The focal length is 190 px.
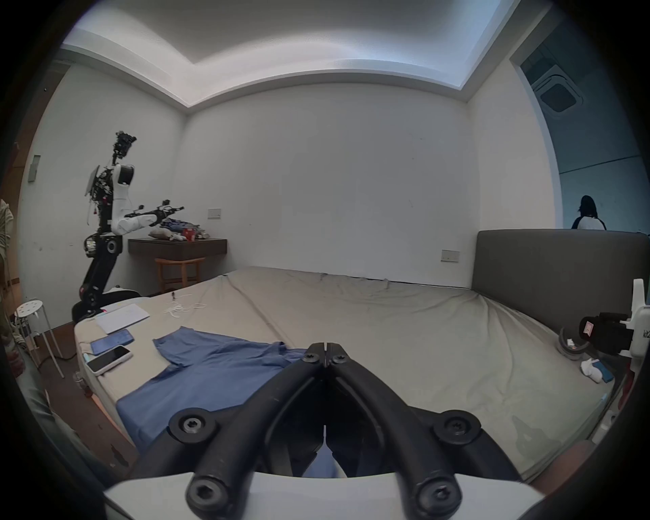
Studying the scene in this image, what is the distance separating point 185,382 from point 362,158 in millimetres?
1684

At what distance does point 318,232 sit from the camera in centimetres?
153.6

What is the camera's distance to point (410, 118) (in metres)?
1.29

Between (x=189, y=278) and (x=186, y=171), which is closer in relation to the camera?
(x=189, y=278)

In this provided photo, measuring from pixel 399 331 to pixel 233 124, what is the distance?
89.45 inches

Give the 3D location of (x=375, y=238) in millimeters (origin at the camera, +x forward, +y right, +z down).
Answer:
(1472, 391, -176)

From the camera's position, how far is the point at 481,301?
38.38 inches

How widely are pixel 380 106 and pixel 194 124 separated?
215.0 cm

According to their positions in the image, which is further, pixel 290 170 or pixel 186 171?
pixel 186 171

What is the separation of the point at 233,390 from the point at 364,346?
394 mm

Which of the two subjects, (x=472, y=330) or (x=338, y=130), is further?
(x=338, y=130)

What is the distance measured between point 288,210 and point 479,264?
164.3 centimetres

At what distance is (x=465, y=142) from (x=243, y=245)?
2264 millimetres

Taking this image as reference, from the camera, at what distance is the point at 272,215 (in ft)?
5.19

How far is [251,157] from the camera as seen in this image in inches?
61.04

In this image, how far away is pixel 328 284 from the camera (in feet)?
4.07

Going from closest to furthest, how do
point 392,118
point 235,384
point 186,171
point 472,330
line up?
point 235,384
point 472,330
point 392,118
point 186,171

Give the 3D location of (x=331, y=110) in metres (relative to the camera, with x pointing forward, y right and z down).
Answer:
(1.392, 0.056, -1.356)

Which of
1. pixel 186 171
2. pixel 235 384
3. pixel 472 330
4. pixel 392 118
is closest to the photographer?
pixel 235 384

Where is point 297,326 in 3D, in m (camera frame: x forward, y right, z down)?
(0.654, -0.098, 0.231)

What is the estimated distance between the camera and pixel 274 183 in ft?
5.07

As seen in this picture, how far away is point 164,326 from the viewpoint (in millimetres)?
486

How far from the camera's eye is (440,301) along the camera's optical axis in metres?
0.99
